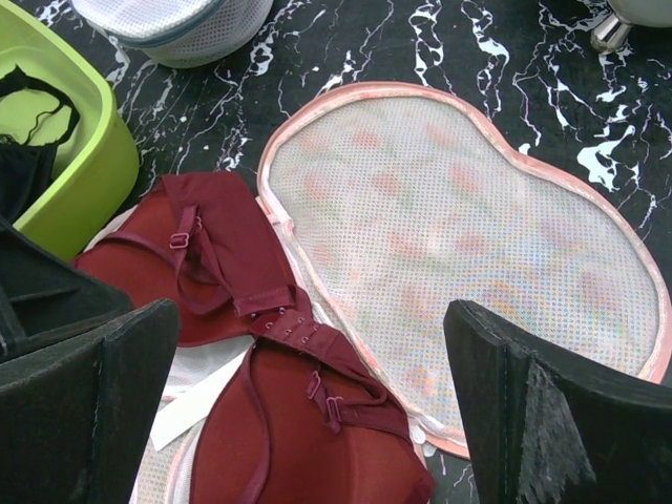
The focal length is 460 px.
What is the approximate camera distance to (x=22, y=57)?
0.512 metres

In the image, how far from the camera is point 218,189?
34.3 cm

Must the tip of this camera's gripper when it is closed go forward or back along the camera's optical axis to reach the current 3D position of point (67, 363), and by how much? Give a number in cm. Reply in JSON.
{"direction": "back", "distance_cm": 6.2}

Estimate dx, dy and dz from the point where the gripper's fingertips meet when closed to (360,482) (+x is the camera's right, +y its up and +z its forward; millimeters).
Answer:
(21, -100, 83)

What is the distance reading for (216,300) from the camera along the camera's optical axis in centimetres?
30.4

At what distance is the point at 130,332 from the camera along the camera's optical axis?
0.366 ft

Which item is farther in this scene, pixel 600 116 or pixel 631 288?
pixel 600 116

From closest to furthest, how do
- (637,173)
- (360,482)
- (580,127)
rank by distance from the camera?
(360,482), (637,173), (580,127)

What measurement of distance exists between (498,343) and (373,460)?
0.527 ft

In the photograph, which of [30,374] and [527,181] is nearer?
[30,374]

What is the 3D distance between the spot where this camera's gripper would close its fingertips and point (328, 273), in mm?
183

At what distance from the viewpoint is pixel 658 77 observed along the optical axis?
1.125 ft

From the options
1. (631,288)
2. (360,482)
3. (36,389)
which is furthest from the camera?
(631,288)

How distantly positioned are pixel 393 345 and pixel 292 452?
93 mm

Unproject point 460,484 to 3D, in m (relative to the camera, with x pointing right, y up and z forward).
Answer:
(0.073, -0.136, 0.264)

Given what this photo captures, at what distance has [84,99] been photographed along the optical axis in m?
0.458

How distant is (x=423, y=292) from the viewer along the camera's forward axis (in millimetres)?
316

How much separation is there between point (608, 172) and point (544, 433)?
297mm

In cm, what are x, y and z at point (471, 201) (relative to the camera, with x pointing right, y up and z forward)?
(9.9, 3.7, 33.3)

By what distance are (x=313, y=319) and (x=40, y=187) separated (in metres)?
0.288

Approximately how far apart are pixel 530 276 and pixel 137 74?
17.23 inches

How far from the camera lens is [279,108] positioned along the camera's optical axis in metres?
0.416

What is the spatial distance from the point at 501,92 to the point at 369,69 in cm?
11.8

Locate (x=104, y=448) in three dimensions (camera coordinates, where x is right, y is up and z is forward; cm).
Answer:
(-5.0, -4.3, 9.8)

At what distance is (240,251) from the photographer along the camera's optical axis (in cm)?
31.3

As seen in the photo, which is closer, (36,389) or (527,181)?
(36,389)

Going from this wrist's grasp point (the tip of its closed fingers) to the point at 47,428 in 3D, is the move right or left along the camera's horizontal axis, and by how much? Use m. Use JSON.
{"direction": "left", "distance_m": 0.042}
